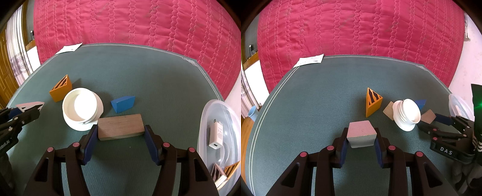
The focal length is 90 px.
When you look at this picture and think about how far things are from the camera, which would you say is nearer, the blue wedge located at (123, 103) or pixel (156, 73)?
The blue wedge located at (123, 103).
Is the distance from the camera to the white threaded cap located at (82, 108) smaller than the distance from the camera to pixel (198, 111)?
Yes.
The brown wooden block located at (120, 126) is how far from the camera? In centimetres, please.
11.6 cm.
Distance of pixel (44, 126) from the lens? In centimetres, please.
12.3 cm.
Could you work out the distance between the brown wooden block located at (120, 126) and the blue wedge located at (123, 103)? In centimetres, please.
3.5 cm.
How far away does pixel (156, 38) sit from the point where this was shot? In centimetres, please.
34.3 cm.
